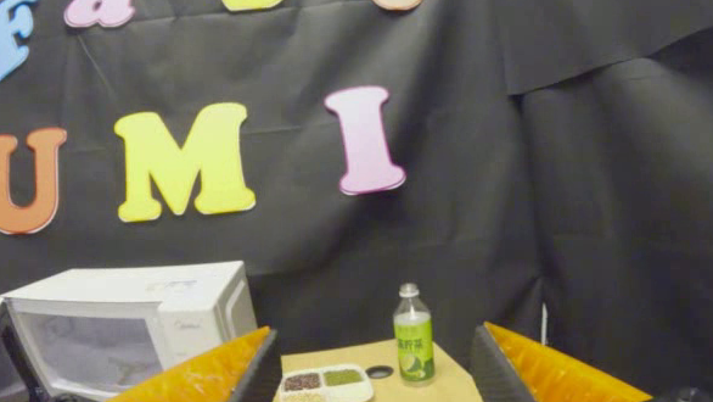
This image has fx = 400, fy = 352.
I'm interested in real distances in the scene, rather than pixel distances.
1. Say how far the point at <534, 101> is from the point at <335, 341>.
Measured in 3D, the distance from the point at <534, 101> to the point at <335, 341> is 0.849 m.
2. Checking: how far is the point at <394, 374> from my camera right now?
The estimated depth of the point at <394, 374> from the camera is 0.664 m.
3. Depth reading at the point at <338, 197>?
The distance between the lens and the point at <338, 197> is 0.909 m.
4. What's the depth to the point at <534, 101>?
Relative to the camera, the point at <534, 101> sits at a depth of 0.894 m.
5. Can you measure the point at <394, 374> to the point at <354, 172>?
The point at <394, 374> and the point at <354, 172> are 0.515 m apart.
